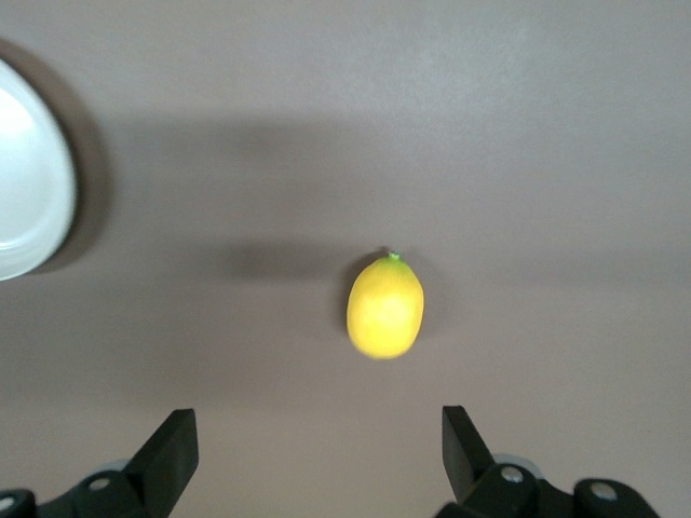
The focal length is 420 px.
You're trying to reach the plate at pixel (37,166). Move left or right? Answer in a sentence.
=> To line up with the plate, the gripper must shift left.
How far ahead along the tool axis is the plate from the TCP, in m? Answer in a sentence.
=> Moving straight along its axis, the tool tip reaches the level of the plate after 0.154 m.
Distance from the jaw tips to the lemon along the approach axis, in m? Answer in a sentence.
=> The gripper's remaining advance to be level with the lemon is 0.131 m.
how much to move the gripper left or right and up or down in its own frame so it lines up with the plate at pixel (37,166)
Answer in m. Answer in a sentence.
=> The alignment correction needed for the plate at pixel (37,166) in the gripper's frame is 0.215 m to the left and 0.112 m up.
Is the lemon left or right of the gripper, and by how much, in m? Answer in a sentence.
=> Taken left-right from the claw, the lemon is located 0.039 m to the right.
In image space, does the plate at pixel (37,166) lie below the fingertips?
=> No.
